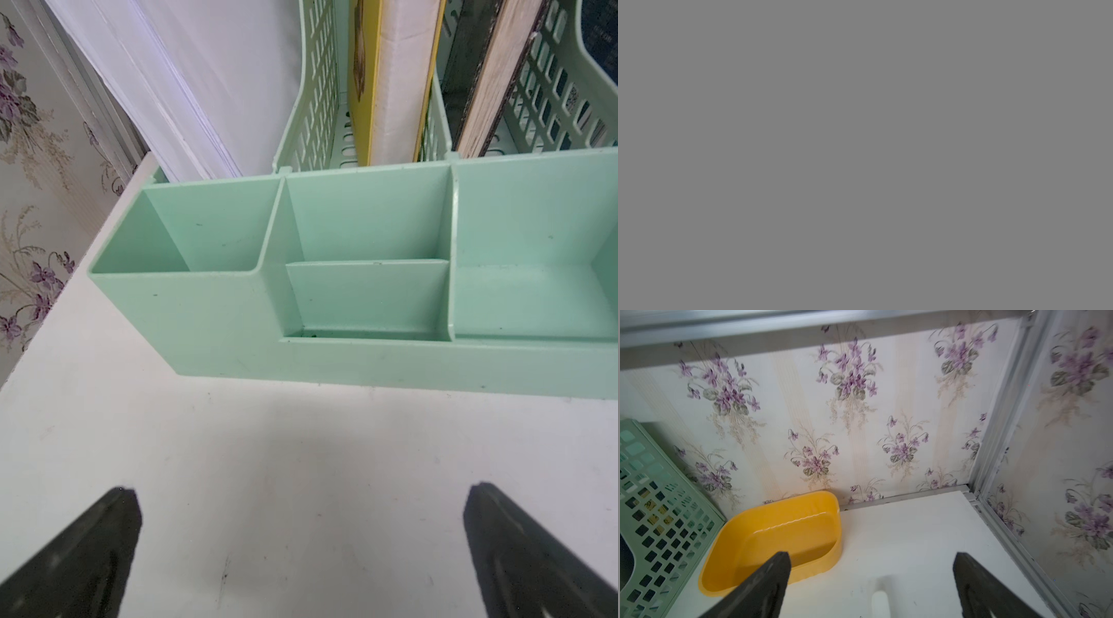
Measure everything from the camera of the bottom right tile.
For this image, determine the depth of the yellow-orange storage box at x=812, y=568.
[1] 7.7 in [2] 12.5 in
[2] 12.5 in
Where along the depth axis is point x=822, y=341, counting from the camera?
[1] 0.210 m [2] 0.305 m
[2] 0.305 m
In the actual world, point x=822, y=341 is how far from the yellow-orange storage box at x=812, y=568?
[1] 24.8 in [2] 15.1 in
[2] 15.1 in
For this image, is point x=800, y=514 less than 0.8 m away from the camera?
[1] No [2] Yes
[2] Yes
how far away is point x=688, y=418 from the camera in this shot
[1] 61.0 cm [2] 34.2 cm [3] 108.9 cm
[2] 34.2 cm
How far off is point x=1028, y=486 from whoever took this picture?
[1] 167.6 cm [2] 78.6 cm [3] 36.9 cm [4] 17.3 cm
[3] 36.9 cm
